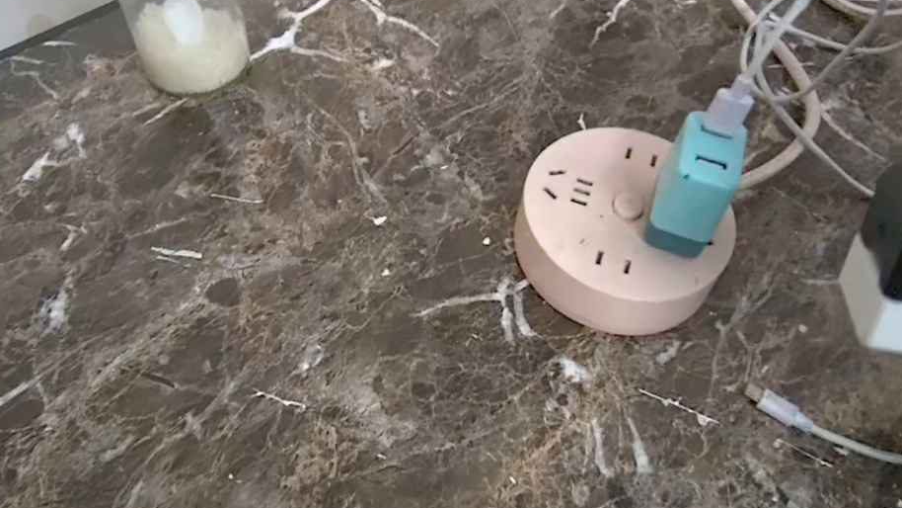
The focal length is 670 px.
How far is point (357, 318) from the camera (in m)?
0.32
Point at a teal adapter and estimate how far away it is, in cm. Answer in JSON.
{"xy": [698, 181], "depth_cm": 27.0}
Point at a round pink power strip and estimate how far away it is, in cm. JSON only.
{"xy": [626, 288], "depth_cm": 29.5}
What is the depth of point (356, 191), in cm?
35.9
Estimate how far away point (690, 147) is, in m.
0.28
